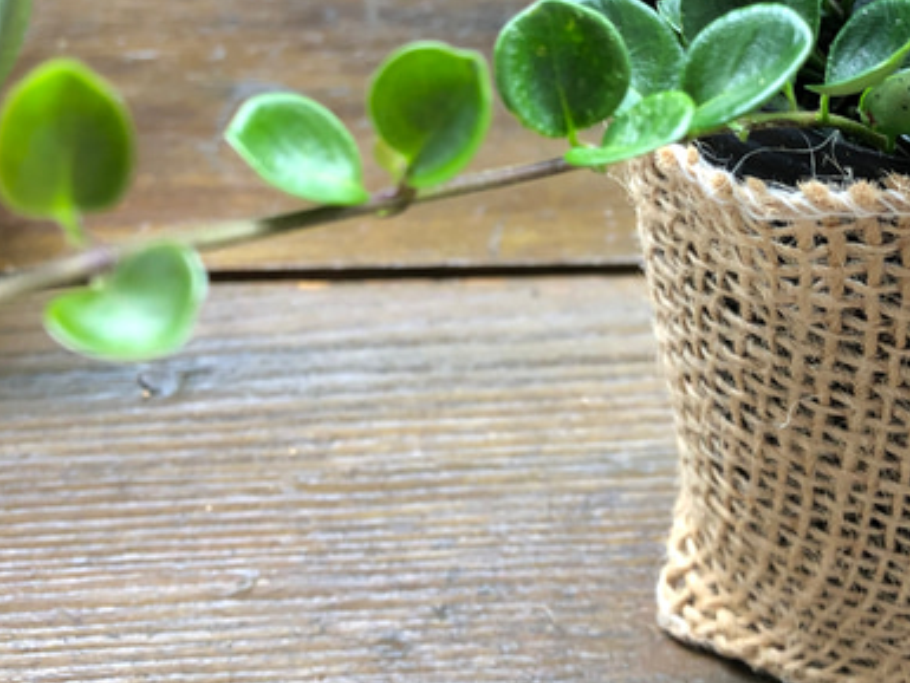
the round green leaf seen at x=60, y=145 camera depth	0.28 m.
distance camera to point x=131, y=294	0.29 m.
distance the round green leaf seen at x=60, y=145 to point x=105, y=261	0.02 m.
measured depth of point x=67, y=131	0.28 m.
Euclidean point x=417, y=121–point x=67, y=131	0.05 m.
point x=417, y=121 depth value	0.32 m.
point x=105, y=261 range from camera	0.29 m.
